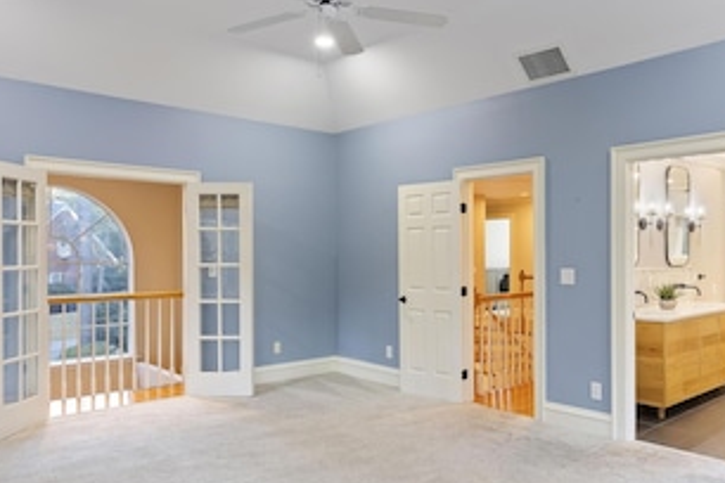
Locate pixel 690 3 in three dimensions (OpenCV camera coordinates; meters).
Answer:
(2.00, -1.44, 3.80)

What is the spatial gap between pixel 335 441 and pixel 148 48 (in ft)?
11.4

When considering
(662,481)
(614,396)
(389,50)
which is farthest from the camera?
(389,50)

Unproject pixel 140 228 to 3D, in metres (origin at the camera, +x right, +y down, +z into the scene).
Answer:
(-3.30, -0.17, 10.07)

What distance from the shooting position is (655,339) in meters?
5.00

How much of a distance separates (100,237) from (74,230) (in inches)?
14.1

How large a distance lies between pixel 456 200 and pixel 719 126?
2.34 meters

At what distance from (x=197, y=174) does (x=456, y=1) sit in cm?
304

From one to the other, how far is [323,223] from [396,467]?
3529 millimetres

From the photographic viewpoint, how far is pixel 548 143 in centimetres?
500

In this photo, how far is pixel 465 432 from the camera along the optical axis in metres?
4.79

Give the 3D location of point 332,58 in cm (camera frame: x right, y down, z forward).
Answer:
(-25, -170, 610)

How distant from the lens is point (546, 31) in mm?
4548

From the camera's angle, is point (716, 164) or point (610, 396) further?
point (716, 164)

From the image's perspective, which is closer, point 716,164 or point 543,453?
point 543,453

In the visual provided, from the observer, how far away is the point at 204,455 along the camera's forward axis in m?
4.39

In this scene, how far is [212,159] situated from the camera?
641 cm

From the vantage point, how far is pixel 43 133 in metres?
5.47

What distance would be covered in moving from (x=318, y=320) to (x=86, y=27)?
139 inches

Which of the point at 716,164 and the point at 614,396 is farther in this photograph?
the point at 716,164

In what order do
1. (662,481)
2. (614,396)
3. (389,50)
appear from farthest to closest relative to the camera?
1. (389,50)
2. (614,396)
3. (662,481)

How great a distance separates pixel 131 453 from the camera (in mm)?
4484

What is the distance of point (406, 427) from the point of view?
4949mm
